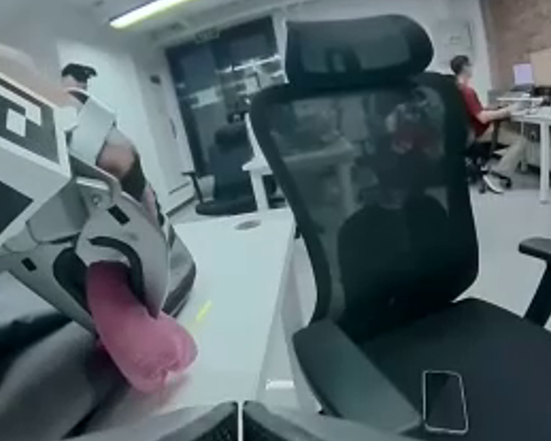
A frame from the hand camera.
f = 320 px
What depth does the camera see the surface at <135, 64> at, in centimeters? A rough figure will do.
~396 centimeters

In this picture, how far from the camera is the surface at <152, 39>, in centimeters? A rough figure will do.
~427 centimeters

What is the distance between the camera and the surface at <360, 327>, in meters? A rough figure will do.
~0.71 meters

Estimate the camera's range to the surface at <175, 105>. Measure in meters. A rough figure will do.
~4.92 meters

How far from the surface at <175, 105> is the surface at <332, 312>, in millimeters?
~5024 millimeters

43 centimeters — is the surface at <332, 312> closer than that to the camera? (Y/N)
N

